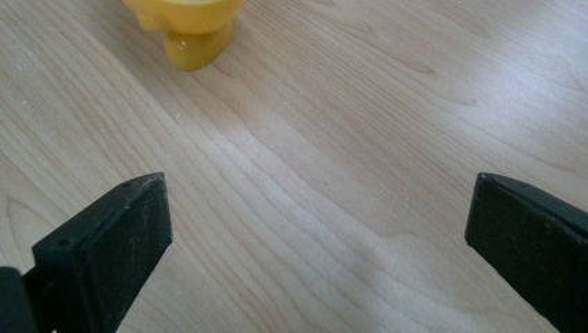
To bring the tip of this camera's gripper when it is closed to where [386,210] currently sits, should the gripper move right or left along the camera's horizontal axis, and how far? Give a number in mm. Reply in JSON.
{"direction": "right", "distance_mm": 39}

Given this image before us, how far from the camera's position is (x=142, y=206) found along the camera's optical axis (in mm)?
77

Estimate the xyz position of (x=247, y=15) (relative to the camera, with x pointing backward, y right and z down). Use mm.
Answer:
(-204, -31, -102)

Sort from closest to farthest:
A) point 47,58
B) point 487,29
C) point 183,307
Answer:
point 183,307, point 47,58, point 487,29

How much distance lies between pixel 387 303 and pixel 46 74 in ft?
0.738

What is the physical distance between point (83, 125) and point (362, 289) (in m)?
0.169

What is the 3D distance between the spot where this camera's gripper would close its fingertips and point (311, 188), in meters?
0.045

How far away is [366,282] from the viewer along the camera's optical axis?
0.460ft

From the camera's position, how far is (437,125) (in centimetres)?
17.7

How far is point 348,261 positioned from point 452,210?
62 mm

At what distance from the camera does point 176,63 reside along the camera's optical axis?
17.6 centimetres

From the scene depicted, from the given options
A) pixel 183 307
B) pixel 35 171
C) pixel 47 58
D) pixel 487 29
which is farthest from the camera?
pixel 487 29

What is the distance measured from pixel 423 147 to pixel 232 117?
11.0 cm

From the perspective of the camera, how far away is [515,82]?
193 mm

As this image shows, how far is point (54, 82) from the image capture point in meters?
0.174

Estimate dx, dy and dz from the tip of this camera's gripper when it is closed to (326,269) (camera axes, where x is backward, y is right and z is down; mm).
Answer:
(-29, 7, 42)

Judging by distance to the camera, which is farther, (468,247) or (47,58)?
(47,58)

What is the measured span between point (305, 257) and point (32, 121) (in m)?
0.164

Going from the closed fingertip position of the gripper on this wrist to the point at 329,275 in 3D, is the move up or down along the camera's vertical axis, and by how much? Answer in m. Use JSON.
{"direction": "down", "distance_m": 0.044}

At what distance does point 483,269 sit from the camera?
145 millimetres

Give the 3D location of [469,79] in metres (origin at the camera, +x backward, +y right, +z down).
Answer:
(-0.192, 0.113, -0.055)

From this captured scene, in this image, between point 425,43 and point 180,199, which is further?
point 425,43

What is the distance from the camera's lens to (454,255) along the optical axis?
0.147m

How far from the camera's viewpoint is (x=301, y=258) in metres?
0.143

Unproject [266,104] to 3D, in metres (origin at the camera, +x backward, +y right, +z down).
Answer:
(-0.176, -0.015, -0.036)

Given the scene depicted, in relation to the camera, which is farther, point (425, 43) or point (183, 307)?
point (425, 43)

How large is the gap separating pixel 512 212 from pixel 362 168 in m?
0.091
